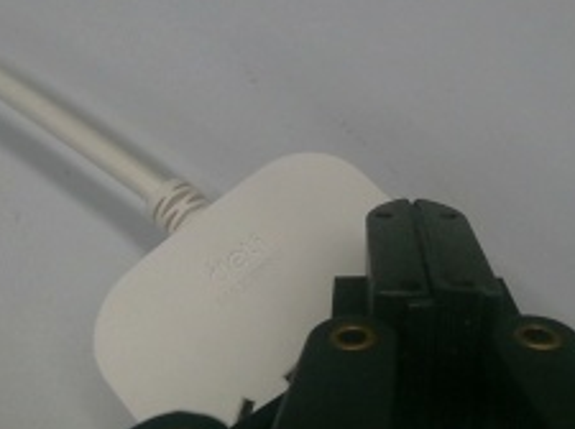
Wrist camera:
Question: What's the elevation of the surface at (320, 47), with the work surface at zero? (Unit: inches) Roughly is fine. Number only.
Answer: 0

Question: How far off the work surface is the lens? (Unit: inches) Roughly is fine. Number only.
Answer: 5

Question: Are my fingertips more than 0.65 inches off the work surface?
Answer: yes

